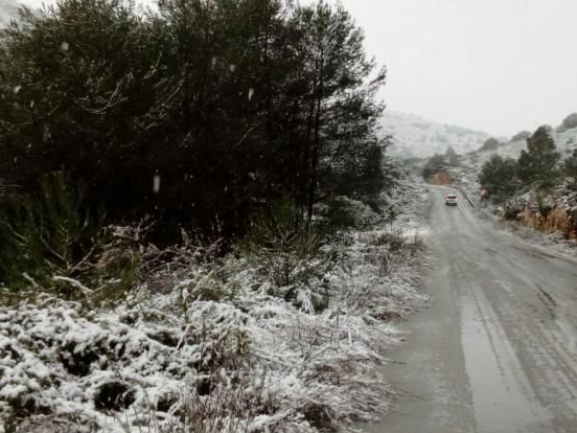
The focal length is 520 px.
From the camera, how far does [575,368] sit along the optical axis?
625cm

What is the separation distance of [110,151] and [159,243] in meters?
2.64

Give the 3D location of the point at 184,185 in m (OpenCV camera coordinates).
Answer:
(-2.76, -0.81, 14.53)

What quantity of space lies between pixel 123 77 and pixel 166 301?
827 centimetres

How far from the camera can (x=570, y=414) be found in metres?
4.90

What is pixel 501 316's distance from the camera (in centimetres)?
954

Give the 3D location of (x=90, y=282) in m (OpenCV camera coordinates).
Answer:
(-2.78, 0.95, 7.67)

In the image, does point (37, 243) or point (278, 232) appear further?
point (278, 232)

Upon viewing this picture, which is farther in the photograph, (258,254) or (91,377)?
(258,254)

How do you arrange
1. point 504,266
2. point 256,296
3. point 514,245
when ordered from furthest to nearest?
point 514,245 → point 504,266 → point 256,296

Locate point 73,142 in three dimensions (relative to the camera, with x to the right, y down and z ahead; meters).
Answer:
(-4.89, -1.67, 12.67)

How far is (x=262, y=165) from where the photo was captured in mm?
17499

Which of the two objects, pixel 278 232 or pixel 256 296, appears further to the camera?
pixel 278 232

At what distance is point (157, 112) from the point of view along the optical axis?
1360 cm

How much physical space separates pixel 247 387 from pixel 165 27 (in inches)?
526

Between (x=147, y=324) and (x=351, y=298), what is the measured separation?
5.23m

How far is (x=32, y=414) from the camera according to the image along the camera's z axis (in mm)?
3777

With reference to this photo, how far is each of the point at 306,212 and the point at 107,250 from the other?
41.6 feet

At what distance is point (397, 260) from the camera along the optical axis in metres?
16.9

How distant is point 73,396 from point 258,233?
22.3ft

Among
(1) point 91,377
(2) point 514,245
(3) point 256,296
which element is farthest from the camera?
(2) point 514,245

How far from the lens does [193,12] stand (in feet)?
52.6

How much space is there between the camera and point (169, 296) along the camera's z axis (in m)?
6.58
